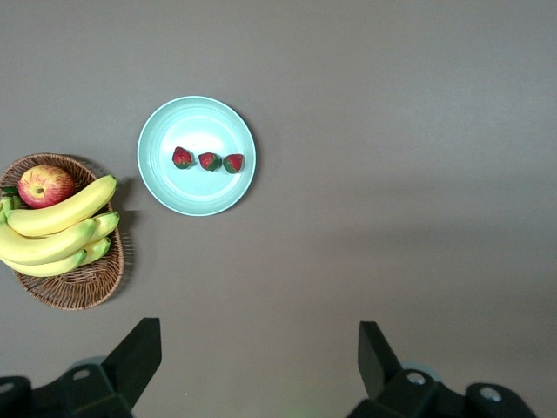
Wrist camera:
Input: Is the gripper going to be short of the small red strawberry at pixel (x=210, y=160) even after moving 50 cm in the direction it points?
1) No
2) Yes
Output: 1) No
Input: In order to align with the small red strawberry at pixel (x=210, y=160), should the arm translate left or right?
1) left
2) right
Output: 1) left
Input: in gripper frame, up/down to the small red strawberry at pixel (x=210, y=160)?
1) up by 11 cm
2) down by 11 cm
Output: 1) up by 11 cm
